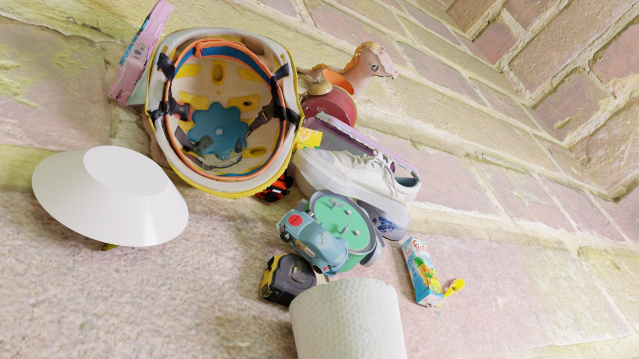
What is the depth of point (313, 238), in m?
0.60
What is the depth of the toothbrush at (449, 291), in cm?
82.9
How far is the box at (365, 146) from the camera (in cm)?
84.2
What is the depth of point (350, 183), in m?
0.70
